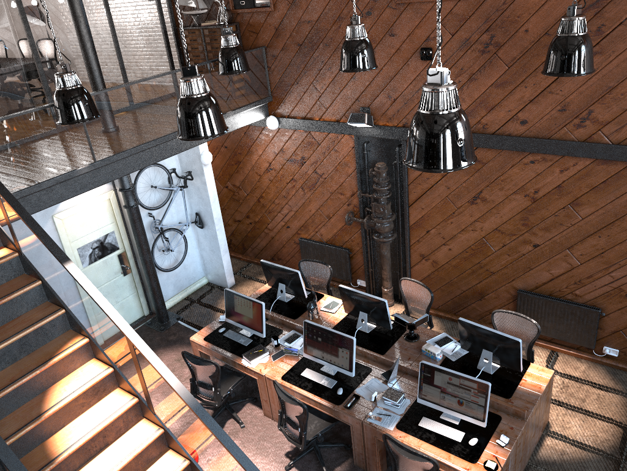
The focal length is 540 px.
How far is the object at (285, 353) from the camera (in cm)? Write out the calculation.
Edge pixels: (271, 356), (298, 350)
Real size ≈ 34.2 cm
Size in the image = √((298 − 271)² + (356 − 350)²) = 28 px
Distance from the camera = focal length × real size ÷ size in the image = 540 × 34.2 ÷ 28 = 659.6 cm
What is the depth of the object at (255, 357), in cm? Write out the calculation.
Edge pixels: (243, 364), (268, 349)
Real size ≈ 35.7 cm
Size in the image = √((268 − 243)² + (364 − 349)²) = 29 px
Distance from the camera = focal length × real size ÷ size in the image = 540 × 35.7 ÷ 29 = 664.8 cm
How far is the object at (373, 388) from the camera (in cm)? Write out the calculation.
Edge pixels: (355, 391), (387, 387)
Real size ≈ 36.3 cm
Size in the image = √((387 − 355)² + (391 − 387)²) = 32 px
Distance from the camera = focal length × real size ÷ size in the image = 540 × 36.3 ÷ 32 = 612.6 cm
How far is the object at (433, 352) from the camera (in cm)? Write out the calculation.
Edge pixels: (422, 346), (442, 356)
Real size ≈ 27.0 cm
Size in the image = √((442 − 422)² + (356 − 346)²) = 22 px
Distance from the camera = focal length × real size ÷ size in the image = 540 × 27.0 ÷ 22 = 662.7 cm
